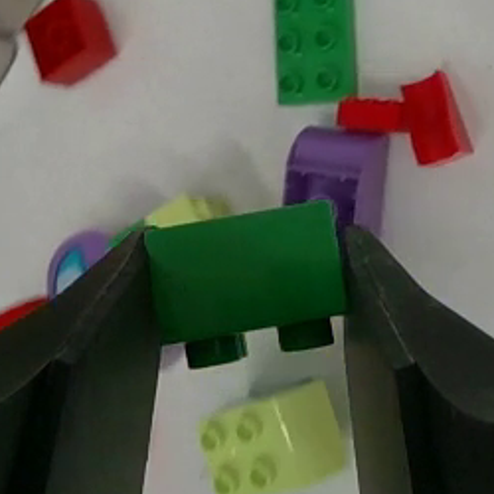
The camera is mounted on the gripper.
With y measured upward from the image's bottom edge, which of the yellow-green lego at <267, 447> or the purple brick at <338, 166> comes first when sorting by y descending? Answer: the purple brick
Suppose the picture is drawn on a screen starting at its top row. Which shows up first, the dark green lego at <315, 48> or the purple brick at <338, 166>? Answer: the dark green lego
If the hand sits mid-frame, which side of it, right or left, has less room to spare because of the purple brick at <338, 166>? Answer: right
